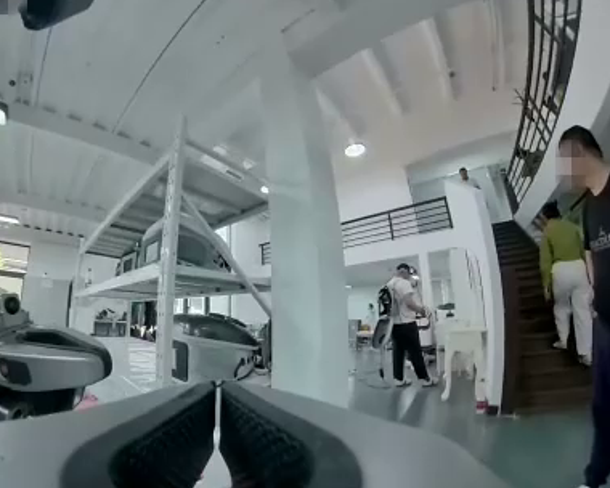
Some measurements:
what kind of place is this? It's a high-ceilinged indoor workshop or warehouse-like space with an upper level.
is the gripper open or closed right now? Closed, or very nearly
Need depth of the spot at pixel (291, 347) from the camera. approximately 845 mm
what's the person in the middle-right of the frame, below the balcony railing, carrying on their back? They're wearing a dark backpack.
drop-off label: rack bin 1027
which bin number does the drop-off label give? The label says bin 1027.
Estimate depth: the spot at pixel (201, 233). approximately 865 mm
